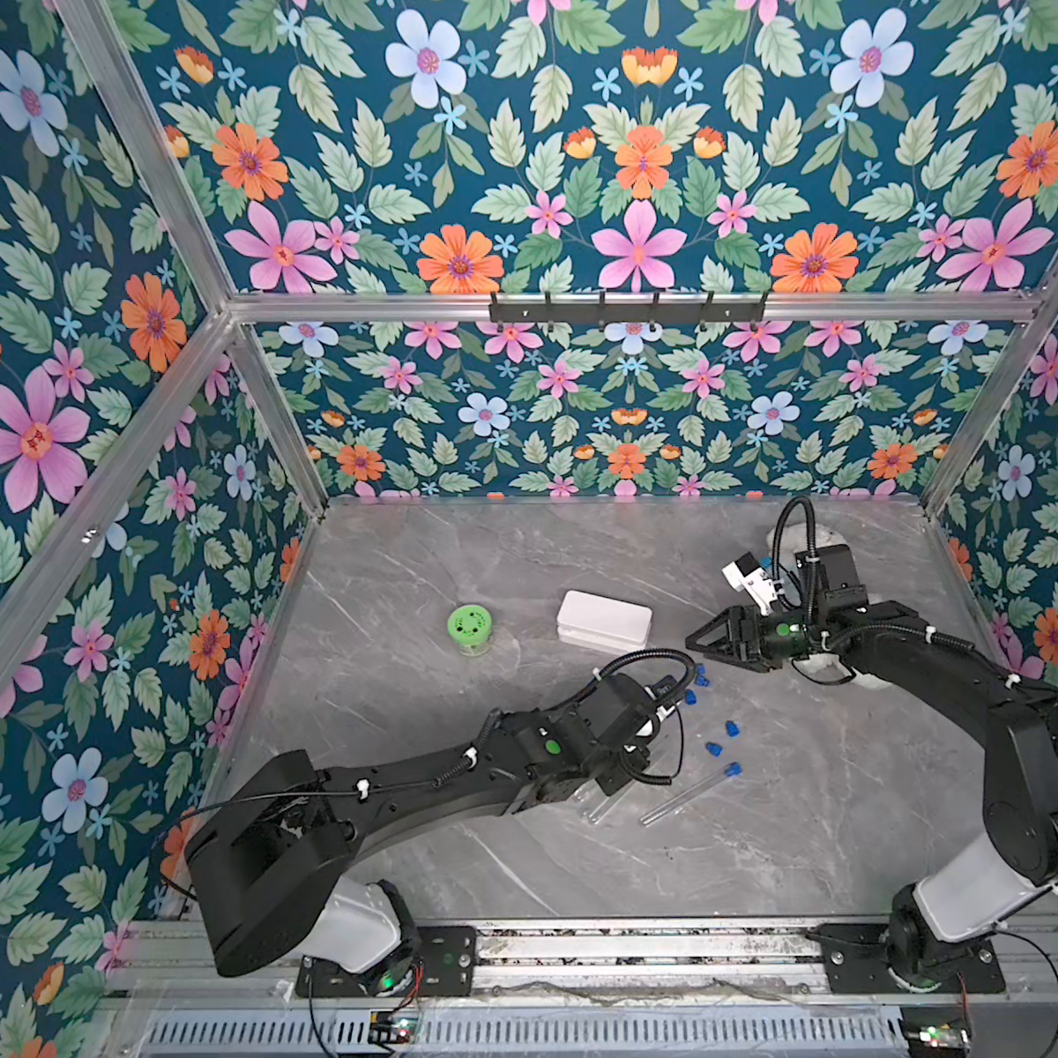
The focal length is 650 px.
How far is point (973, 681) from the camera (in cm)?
54.2
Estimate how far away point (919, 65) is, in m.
0.732
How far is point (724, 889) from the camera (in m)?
0.809
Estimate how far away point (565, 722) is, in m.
0.650
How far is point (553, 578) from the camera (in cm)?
111.6
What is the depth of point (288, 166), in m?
0.813
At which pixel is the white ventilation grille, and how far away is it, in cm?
(669, 1031), 71.4 cm
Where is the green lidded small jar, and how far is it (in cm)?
(469, 626), 99.3 cm
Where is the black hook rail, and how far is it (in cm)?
(709, 309), 93.4 cm
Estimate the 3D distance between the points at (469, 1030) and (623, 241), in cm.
99.3
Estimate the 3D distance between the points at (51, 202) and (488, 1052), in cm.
101.3
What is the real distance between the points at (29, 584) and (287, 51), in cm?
63.2
